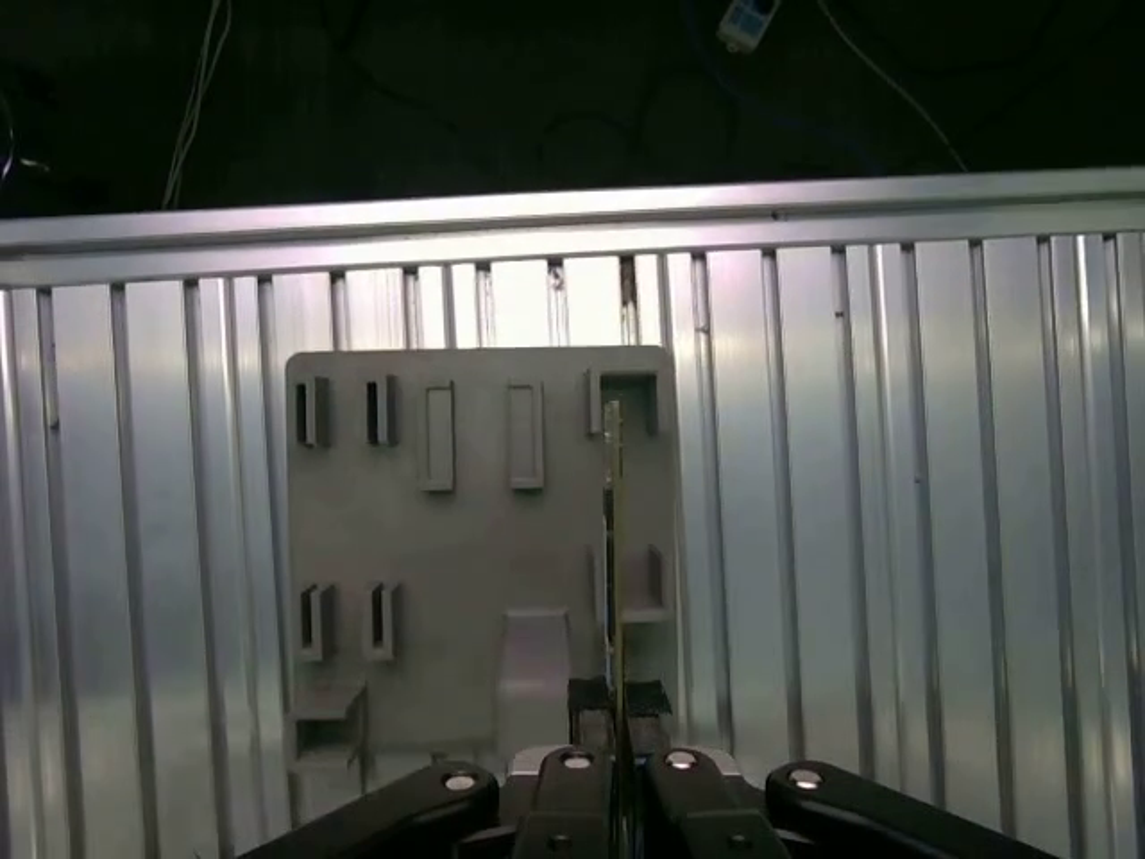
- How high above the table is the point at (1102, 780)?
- Roughly 0.000 metres
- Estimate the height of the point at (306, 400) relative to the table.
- Roughly 0.030 metres
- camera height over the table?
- Roughly 0.391 metres
